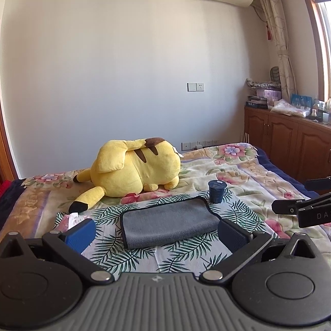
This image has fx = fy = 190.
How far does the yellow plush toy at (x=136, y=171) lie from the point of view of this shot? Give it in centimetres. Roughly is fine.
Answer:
It's about 76 centimetres away.
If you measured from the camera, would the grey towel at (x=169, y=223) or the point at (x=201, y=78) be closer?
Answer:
The grey towel at (x=169, y=223) is closer to the camera.
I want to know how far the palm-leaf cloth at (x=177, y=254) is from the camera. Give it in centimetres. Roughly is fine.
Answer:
Close to 44 centimetres.
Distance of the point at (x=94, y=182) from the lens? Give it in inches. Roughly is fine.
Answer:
29 inches.
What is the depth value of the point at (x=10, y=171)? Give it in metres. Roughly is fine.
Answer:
1.37 metres or so.
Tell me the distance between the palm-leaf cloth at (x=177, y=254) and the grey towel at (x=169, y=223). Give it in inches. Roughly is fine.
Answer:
Roughly 5 inches.
